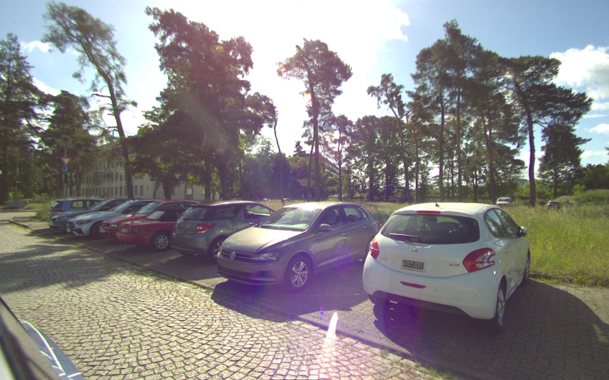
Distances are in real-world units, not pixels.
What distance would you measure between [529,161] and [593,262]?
4026 cm

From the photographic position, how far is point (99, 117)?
3438 cm

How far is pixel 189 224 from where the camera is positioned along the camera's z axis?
739cm

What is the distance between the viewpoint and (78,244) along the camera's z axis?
10486 mm

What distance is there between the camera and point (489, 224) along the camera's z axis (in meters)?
3.84

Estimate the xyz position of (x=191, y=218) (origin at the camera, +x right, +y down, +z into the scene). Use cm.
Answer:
(-254, 68, 744)

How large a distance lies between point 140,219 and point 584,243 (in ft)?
39.8

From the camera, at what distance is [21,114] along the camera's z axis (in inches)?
1713

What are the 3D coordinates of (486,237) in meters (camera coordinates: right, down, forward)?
(2.17, 0.54, 3.67)

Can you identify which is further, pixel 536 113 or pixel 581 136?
pixel 536 113

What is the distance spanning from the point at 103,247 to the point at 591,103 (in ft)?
149

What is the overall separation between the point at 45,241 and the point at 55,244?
1.02 m

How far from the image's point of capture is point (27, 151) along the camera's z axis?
4309cm

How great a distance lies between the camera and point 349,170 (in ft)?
187

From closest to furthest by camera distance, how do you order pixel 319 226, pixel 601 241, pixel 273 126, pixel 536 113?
pixel 319 226
pixel 601 241
pixel 536 113
pixel 273 126

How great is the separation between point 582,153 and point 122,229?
1832 inches

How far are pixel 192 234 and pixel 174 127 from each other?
48.0 ft

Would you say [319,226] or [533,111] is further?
[533,111]

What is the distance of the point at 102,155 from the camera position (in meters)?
34.7

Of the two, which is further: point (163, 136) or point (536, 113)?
point (536, 113)

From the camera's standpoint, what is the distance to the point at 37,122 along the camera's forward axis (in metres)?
45.1

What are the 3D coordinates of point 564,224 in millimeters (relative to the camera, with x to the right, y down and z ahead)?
(6966, 907, 8343)

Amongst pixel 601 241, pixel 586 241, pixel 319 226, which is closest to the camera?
pixel 319 226
